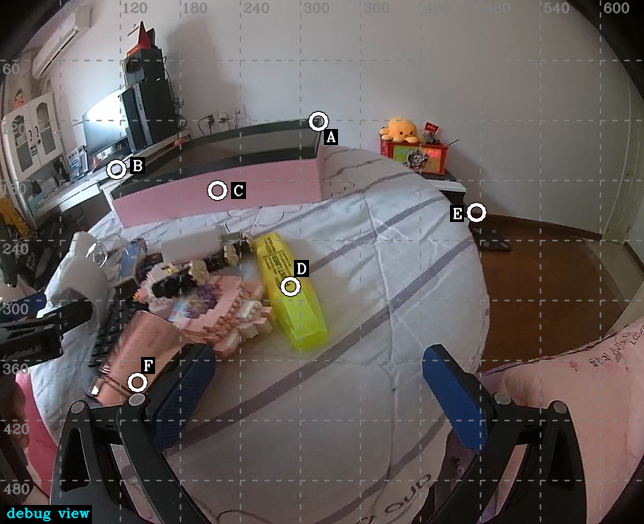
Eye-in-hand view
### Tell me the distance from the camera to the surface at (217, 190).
0.235 m.

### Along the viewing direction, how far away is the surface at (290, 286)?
0.137 m.

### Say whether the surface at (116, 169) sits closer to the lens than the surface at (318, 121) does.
No.

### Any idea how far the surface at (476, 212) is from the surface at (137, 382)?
1.838 m.

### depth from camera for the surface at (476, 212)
1.413 m.

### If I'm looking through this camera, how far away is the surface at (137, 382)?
0.077 m.

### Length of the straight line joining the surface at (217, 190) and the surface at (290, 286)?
0.164 m.

